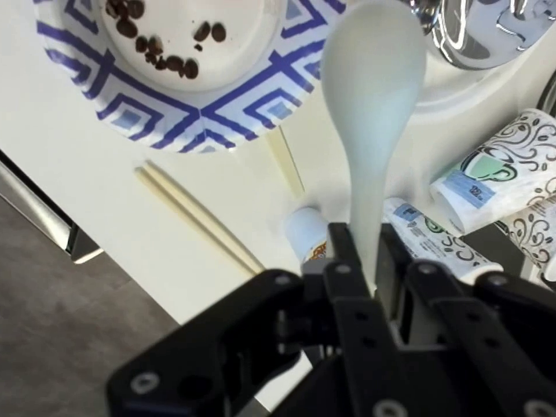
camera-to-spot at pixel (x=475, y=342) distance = 9 cm.
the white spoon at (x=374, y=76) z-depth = 14 cm.
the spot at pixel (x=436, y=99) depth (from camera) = 34 cm.
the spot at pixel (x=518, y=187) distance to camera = 37 cm.
